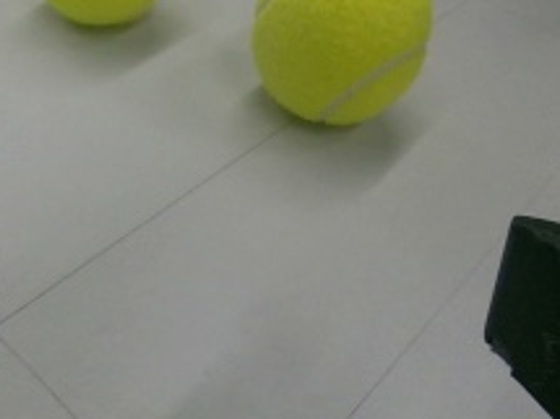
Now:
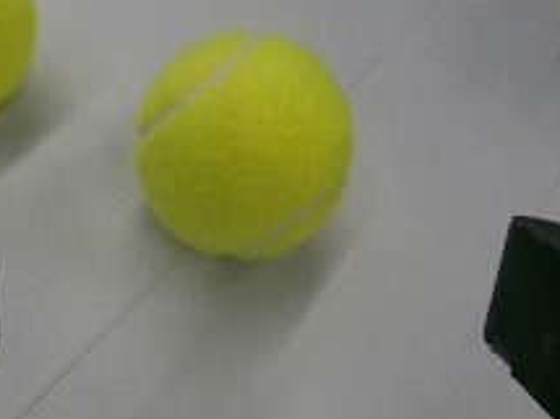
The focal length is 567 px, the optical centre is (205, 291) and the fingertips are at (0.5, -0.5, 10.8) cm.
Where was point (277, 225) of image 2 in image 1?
[369, 73]
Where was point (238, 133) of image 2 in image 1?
out of view
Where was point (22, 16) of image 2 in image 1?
out of view
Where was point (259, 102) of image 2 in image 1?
out of view
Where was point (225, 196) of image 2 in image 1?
[330, 43]
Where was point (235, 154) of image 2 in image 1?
[339, 7]
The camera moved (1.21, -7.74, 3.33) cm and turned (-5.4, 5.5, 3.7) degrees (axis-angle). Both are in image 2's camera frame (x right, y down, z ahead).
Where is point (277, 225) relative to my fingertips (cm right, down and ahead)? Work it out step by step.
In image 1: (369, 73)
Lens distortion: small
With the camera's turn undone = (369, 73) rotated by (5.4, -5.5, -3.7) degrees = (301, 6)
Shift in y = 6 − 225 = -219 px
Pixels from centre = 6 − 291 = -285 px
Depth = (focal length × move down − pixels from centre × move ahead) ÷ shift = (567 × (-7.74) − (-285) × 3.33) ÷ (-219) = (-4388.58 − (-949.05)) ÷ (-219) = -3439.53 ÷ (-219) = 15.7 cm
Right of the camera = (x − centre x) × depth ÷ focal length = (277 − 205) × 15.7 ÷ 567 = 2.0 cm
Down from the camera = (y − centre y) × depth ÷ focal length = (225 − 291) × 15.7 ÷ 567 = -1.8 cm
From the fingertips = (right, down, depth) − fingertips = (2.0, -1.8, 15.7) − (0.5, -0.5, 10.8) = (1.5, -1.3, 4.9) cm
Between the fingers? no
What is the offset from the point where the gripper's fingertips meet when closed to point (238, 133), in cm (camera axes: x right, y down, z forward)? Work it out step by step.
In image 1: out of view, so can't triangulate
Depth ≈ 14.2 cm
Right of the camera = (x − centre x) × depth ÷ focal length = (238 − 205) × 14.2 ÷ 567 = 0.8 cm
Down from the camera = (y − centre y) × depth ÷ focal length = (133 − 291) × 14.2 ÷ 567 = -4.0 cm
From the fingertips = (right, down, depth) − fingertips = (0.8, -4.0, 14.2) − (0.5, -0.5, 10.8) = (0.3, -3.5, 3.4) cm
Between the fingers? no
